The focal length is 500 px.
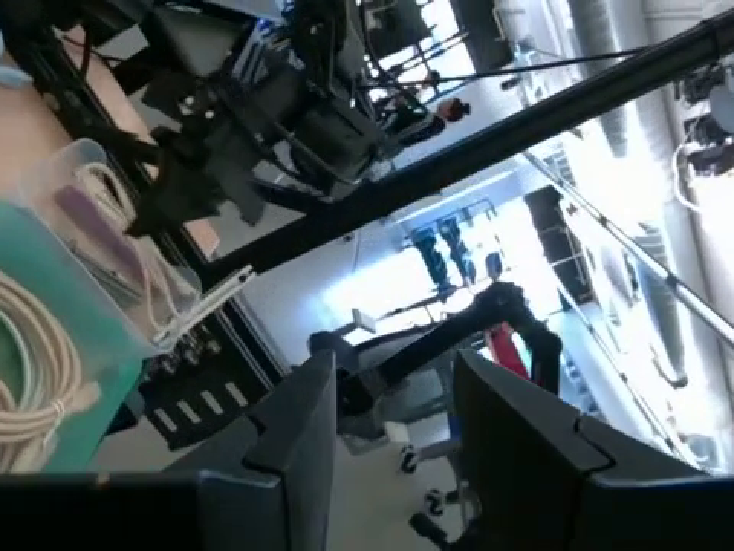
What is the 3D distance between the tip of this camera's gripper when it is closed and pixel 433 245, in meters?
5.004

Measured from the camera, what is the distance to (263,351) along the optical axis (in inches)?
30.09

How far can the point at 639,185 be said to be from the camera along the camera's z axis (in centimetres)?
438.4

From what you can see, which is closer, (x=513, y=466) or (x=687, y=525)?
(x=687, y=525)

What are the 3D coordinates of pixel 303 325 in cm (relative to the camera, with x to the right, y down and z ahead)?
(-45.1, 34.9, 346.0)

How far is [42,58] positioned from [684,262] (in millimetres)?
4916

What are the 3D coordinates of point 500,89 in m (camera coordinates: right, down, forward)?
(1.218, -1.704, 4.594)

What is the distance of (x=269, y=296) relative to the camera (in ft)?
10.525

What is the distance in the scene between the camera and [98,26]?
1.856 ft

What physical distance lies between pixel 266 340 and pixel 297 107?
45.6 centimetres

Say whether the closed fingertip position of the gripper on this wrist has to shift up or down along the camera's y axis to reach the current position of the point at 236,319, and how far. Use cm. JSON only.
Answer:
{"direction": "down", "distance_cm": 4.5}

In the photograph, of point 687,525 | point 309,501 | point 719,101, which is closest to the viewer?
point 687,525

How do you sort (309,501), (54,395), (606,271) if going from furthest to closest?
(606,271) > (54,395) > (309,501)

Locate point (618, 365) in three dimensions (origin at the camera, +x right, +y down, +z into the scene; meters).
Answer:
(2.570, 0.918, 5.148)

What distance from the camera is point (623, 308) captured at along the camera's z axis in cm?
506.1

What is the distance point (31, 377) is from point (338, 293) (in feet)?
12.862

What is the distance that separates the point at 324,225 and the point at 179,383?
0.333 metres

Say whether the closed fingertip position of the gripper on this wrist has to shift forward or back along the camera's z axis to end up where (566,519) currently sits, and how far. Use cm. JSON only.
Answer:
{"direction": "back", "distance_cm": 4.7}

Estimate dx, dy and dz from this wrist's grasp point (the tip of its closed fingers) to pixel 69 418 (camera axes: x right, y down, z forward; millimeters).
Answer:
(-238, 91, 263)

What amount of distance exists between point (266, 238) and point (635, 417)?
542.7cm

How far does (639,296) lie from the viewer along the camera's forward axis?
191.15 inches

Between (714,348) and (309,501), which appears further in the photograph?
(714,348)

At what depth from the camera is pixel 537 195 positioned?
200.64 inches

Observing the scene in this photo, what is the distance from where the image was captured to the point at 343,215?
0.611 metres

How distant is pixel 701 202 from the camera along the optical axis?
13.627 ft

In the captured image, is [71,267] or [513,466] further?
[71,267]

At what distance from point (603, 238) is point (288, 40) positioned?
17.138ft
